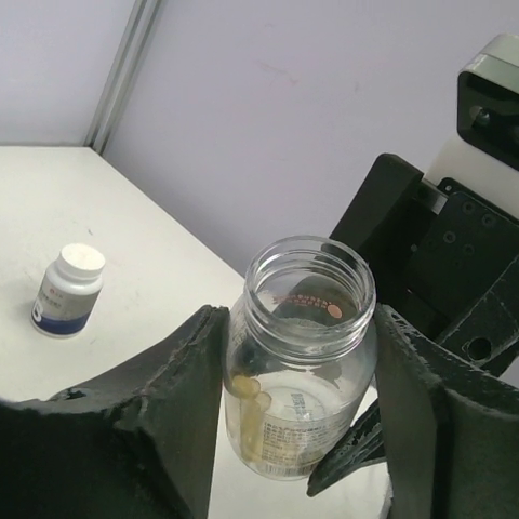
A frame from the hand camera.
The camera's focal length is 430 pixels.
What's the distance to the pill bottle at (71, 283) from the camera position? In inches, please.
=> 15in.
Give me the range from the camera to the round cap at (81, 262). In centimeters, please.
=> 39cm.
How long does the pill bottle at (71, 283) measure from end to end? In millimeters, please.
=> 95mm.
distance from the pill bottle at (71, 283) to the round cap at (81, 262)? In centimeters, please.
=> 2cm.
